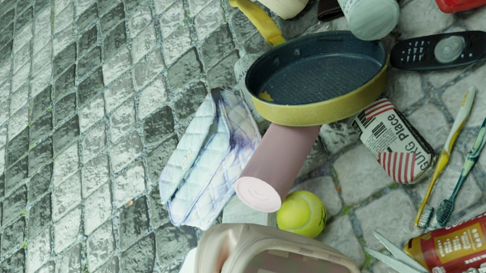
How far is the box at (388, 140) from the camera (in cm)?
77.6
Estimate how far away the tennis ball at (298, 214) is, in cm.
78.3
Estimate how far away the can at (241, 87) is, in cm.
93.7
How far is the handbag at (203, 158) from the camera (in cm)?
89.1
